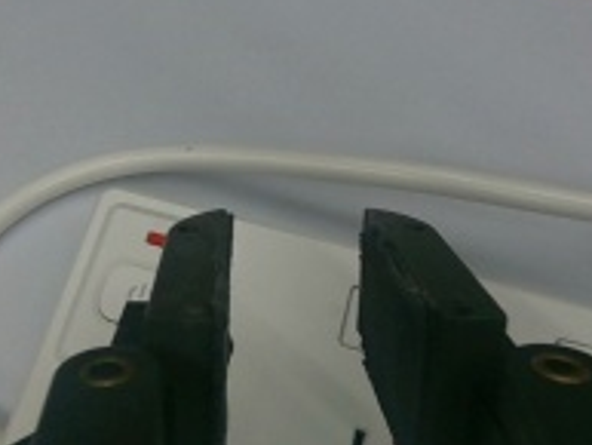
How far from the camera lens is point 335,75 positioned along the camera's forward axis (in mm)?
202

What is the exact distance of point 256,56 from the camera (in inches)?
8.00

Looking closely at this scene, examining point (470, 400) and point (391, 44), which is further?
point (391, 44)

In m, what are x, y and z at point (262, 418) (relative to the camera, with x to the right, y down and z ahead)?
(-0.007, 0.041, 0.137)

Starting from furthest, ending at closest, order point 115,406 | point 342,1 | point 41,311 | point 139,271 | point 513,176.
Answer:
point 342,1 > point 513,176 > point 41,311 > point 139,271 > point 115,406

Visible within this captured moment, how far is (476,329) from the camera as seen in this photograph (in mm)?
74

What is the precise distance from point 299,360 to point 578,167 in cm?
10.3

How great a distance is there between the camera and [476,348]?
0.074 meters

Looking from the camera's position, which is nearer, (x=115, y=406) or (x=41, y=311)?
(x=115, y=406)

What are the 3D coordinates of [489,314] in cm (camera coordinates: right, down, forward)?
(2.1, 1.0, 7.4)

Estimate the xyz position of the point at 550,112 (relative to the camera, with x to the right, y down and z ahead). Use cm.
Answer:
(7.3, -3.2, 19.9)

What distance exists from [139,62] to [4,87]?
4.2cm

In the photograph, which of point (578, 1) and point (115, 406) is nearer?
point (115, 406)

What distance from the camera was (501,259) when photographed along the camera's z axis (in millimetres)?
181

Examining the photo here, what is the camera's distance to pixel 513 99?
0.201 metres

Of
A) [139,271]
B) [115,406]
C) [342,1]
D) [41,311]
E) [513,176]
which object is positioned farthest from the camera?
[342,1]

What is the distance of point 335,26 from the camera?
0.209 m

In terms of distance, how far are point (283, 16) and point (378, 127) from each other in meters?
0.048

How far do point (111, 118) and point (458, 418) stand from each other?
147mm

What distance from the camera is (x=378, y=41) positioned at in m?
0.207

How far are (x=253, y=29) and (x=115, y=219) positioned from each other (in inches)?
3.41

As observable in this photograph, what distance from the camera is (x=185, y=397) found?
72 mm

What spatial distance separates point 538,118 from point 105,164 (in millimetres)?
124
